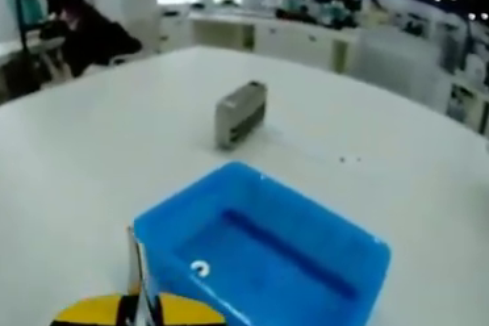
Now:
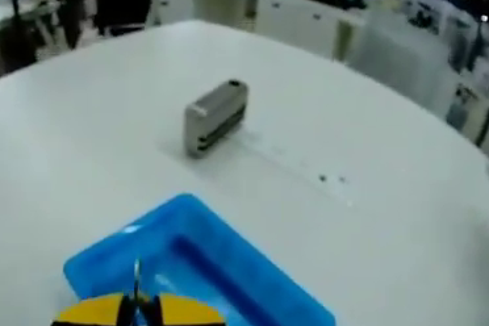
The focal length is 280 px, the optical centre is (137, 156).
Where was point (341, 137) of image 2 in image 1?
[351, 128]
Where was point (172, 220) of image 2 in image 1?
[222, 186]
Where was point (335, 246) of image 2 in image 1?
[366, 210]
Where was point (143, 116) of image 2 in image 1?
[170, 120]
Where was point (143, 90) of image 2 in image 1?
[165, 100]
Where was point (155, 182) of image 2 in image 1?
[193, 169]
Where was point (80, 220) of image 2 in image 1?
[126, 204]
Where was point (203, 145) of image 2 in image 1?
[233, 136]
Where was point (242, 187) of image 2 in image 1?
[273, 169]
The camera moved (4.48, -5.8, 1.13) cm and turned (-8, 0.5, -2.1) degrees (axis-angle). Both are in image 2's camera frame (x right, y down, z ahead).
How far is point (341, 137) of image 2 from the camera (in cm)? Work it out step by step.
In image 1: (351, 128)
Lens distortion: too large to triangulate
Depth ≈ 37.0 cm
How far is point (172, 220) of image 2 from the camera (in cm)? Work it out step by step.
In image 1: (222, 186)
Lens distortion: small
With the camera's turn undone = (222, 186) rotated by (8, -0.5, 2.1) degrees = (218, 150)
Disparity in y = 150 − 220 = -70 px
Pixels from centre = 150 − 156 = -6 px
Depth = (focal length × move down − pixels from centre × move ahead) ÷ disparity = (280 × (-5.8) − (-6) × 1.13) ÷ (-70) = (-1624 − (-6.78)) ÷ (-70) = -1617.22 ÷ (-70) = 23.1 cm
